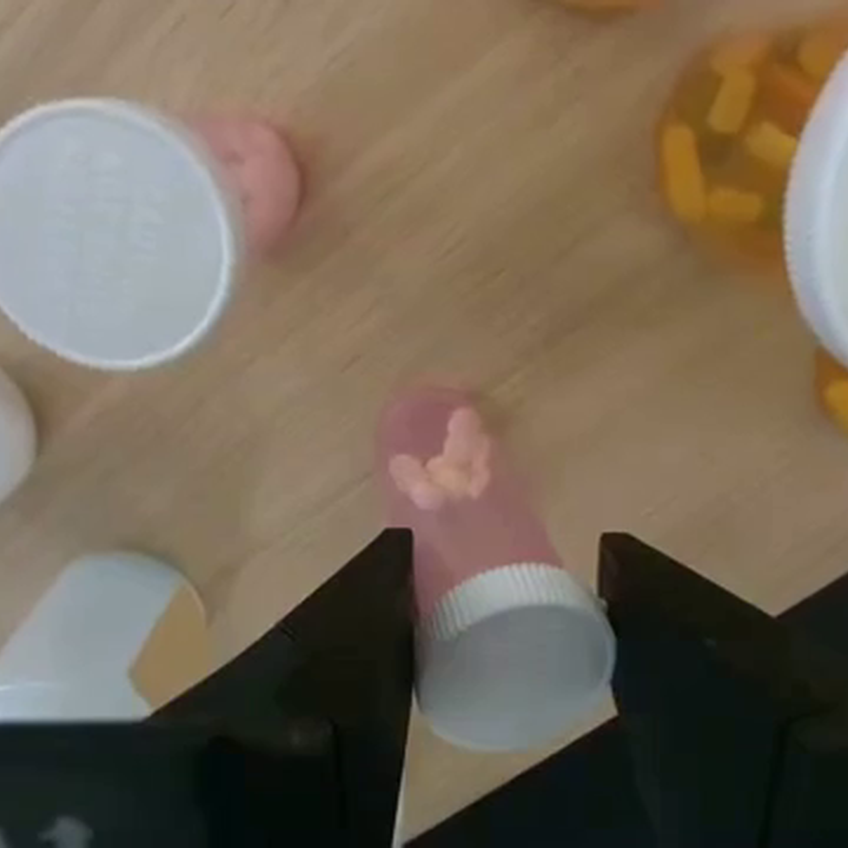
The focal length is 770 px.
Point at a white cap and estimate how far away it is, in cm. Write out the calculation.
Pixel: (100, 203)
Endpoints: (103, 100), (103, 366)
Apparent size = 366 - 100 = 266 px
Physical size ≈ 2.6 cm
Depth = focal length · physical size / apparent size = 770 · 2.6 / 266 = 7.5 cm
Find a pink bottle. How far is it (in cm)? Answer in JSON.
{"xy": [514, 632], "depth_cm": 9.2}
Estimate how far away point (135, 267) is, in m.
0.077
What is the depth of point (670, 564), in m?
0.093
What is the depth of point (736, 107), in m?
0.124
